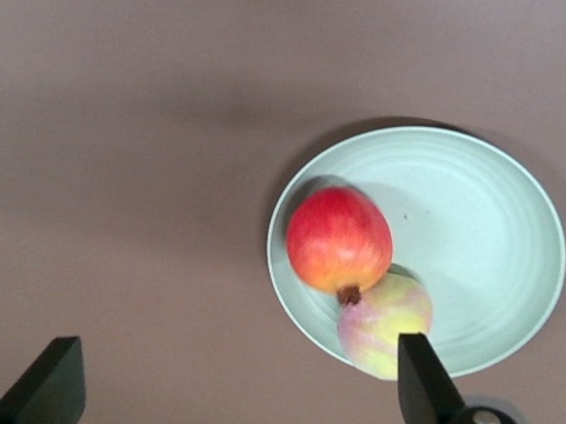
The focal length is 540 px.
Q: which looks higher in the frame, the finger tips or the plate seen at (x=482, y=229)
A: In the frame, the plate seen at (x=482, y=229) appears higher than the finger tips.
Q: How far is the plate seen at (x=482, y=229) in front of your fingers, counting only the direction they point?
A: It's 24.0 cm.
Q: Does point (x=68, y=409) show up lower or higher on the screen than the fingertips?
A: Point (x=68, y=409) is lower in the frame.
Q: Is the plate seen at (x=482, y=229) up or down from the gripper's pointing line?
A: It's down.
